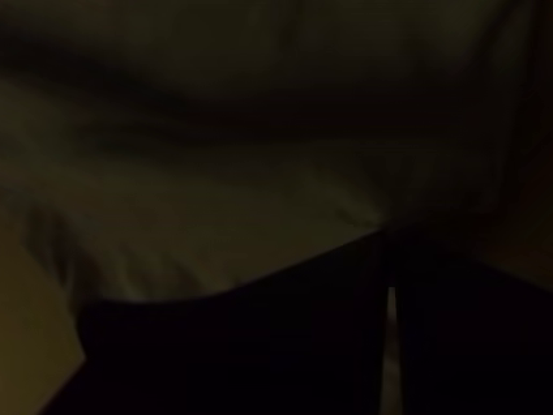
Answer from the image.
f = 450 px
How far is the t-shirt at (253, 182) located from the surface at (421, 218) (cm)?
roughly 6 centimetres
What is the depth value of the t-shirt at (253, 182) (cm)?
Roughly 15 centimetres from the viewpoint.
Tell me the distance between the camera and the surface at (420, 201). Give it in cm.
Somewhere near 13 centimetres.
